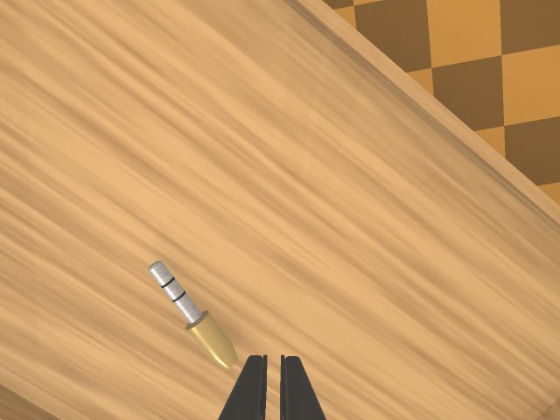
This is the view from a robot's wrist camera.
[request] If the gripper moves 5 cm in the direction it points, is it still short of the surface at (215, 215), or not? True or false?
[reply] False.
[request] Right or left: which way to slide the gripper toward the plug?
[reply] Pretty sure it's left.
[request] How much left-right adjustment before the fingers are lined up with the surface at (91, 322)?
[reply] From here, 8.1 cm to the left.
[request] How much lateral travel brings the tool tip in line with the tray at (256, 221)?
[reply] Just about 0.7 cm to the left.
[request] Move the jaws to point at the surface at (215, 215): how far each way?
[reply] 2.4 cm to the left and 4.9 cm up to line up with the surface at (215, 215).
[request] tool tip to the surface at (86, 97), distance please
[reply] The fingertips are 12.3 cm from the surface at (86, 97).
[request] Is the gripper going to be short of the tray even after moving 6.9 cm in the direction it points? True or false?
[reply] False.
